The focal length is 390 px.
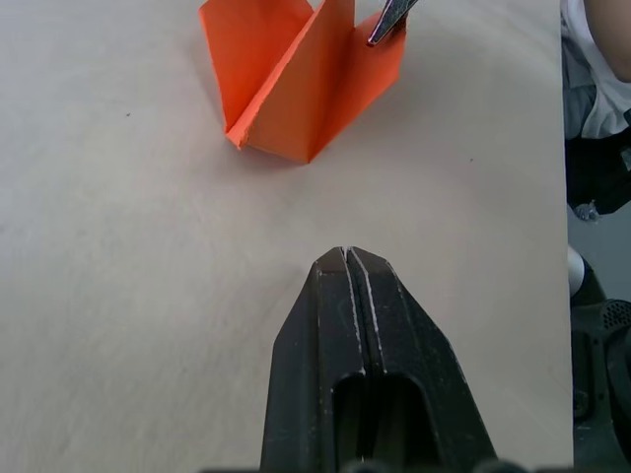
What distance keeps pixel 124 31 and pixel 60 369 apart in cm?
14.5

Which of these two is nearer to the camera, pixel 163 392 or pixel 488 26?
pixel 163 392

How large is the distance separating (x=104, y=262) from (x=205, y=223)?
32mm

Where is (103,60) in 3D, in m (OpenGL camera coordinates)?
(-0.085, 0.070, -0.156)

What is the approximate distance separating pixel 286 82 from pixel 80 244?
0.279ft

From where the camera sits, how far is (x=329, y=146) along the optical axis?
0.527ft

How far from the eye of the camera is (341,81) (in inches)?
6.60

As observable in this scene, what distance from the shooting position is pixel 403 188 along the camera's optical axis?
159 mm

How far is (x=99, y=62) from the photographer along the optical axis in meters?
0.155

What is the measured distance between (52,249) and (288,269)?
0.222 ft

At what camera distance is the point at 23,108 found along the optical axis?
133 mm

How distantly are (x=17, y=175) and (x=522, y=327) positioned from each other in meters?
0.176

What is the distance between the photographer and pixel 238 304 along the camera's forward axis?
0.114 m

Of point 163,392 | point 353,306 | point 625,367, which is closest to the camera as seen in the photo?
point 353,306

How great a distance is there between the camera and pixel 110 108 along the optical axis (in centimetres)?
14.3

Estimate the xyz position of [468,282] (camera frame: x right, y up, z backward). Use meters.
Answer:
(0.057, -0.018, -0.143)

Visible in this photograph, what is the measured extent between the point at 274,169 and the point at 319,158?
2.1cm

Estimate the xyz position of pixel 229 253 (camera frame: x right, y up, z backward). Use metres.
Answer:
(-0.027, -0.006, -0.122)

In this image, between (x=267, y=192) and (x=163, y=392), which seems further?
(x=267, y=192)

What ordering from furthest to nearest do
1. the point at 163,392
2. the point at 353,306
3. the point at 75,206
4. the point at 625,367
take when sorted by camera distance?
the point at 625,367 → the point at 75,206 → the point at 163,392 → the point at 353,306

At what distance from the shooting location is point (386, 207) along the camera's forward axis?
0.151 m

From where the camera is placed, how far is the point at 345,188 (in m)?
0.151

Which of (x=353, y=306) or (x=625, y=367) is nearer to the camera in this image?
(x=353, y=306)
